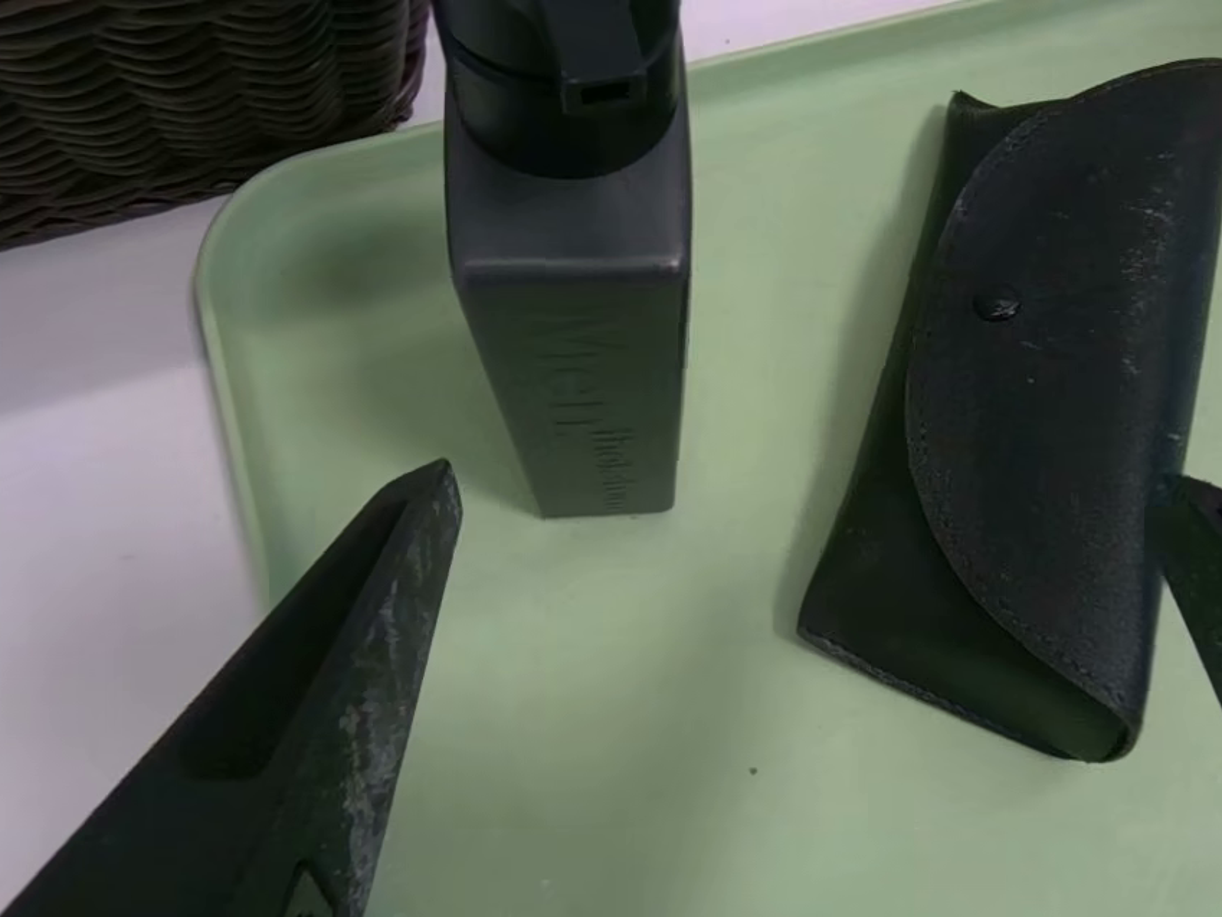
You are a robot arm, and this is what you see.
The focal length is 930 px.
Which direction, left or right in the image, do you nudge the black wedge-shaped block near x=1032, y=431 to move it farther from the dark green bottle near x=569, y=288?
Right
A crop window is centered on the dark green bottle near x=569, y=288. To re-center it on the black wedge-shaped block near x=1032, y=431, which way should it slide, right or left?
Right
